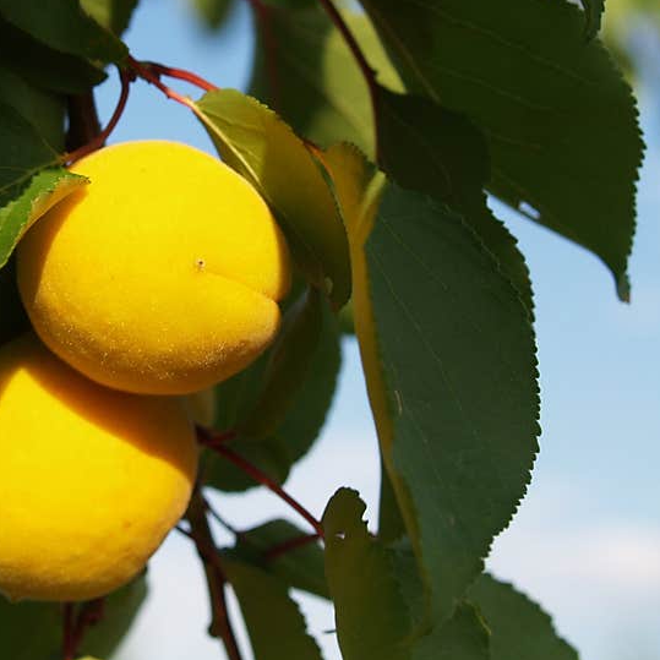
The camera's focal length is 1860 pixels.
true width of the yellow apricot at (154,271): 4.3 cm
